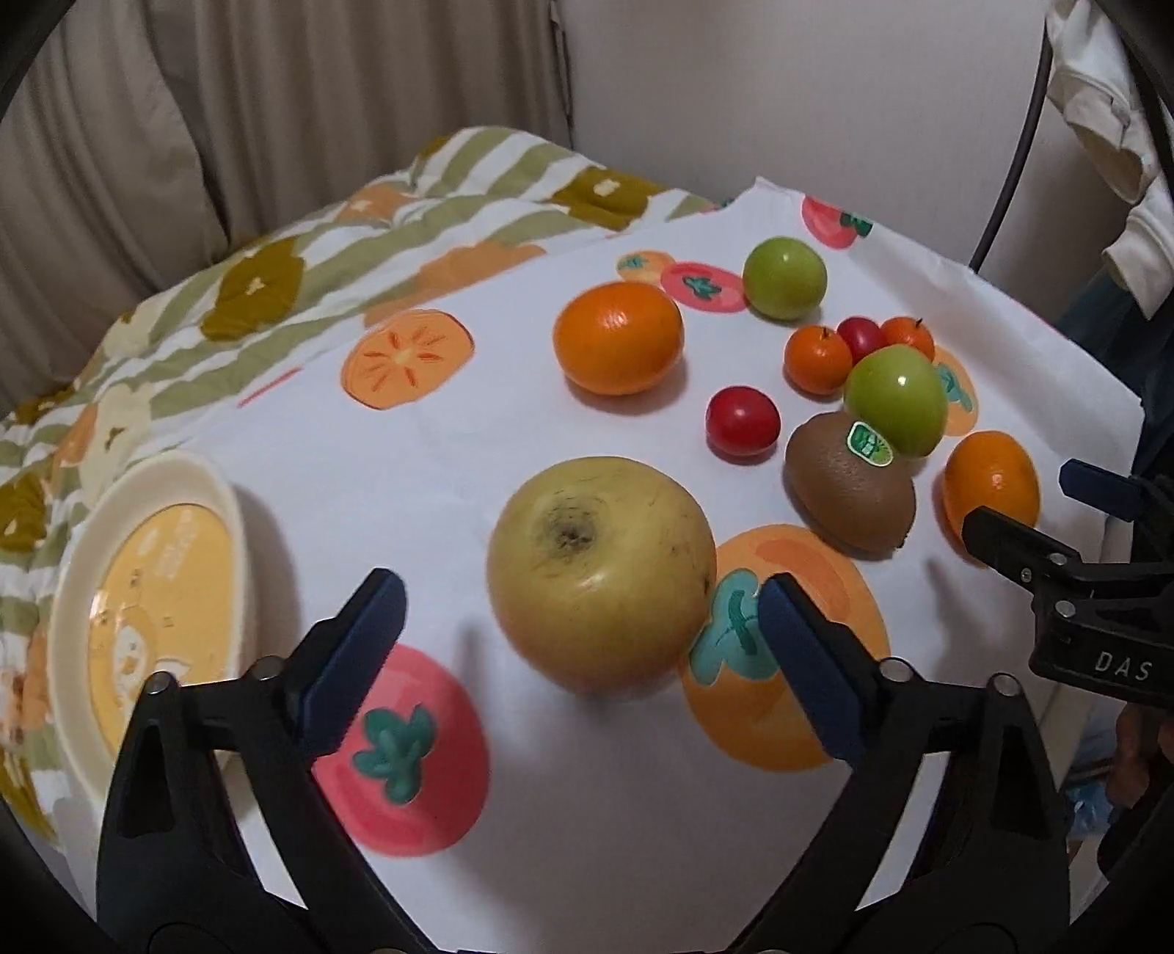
The estimated depth of the yellow apple from the camera is 0.107 m.
Edge to edge, the yellow apple spans 0.061 m.
